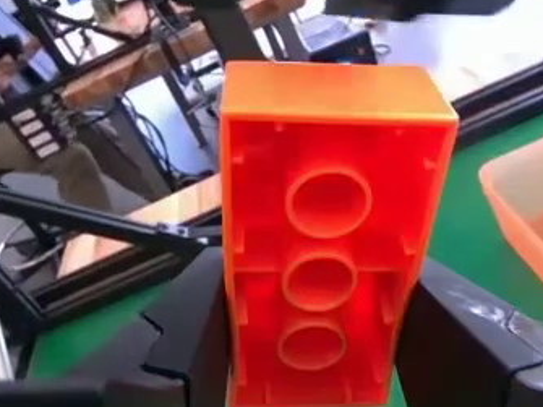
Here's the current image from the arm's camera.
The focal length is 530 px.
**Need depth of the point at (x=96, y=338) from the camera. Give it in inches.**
roughly 23.1 inches

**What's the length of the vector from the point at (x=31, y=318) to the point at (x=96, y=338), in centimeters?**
roughly 9.1 centimeters

